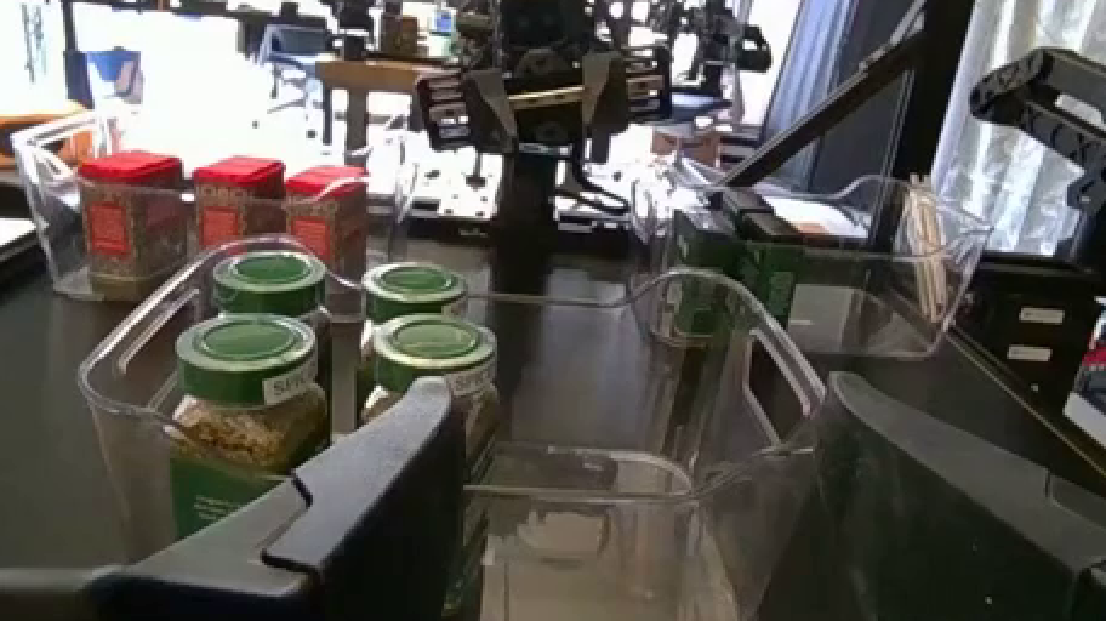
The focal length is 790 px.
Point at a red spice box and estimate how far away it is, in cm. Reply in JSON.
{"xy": [328, 190], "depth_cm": 53.3}
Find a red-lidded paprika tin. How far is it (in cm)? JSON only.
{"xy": [129, 187], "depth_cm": 48.9}
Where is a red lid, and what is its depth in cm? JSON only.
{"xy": [253, 175], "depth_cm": 53.4}
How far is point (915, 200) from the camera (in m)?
0.656
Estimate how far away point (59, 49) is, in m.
3.342
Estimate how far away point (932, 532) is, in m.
0.077
